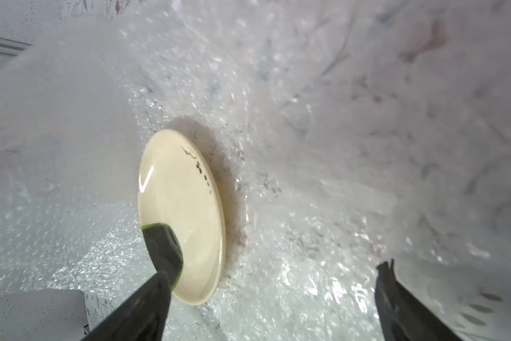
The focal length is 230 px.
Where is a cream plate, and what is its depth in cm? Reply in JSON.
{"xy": [178, 197], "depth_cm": 22.9}
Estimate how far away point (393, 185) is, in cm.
10.9
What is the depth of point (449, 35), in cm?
9.2
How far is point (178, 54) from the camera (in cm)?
21.7
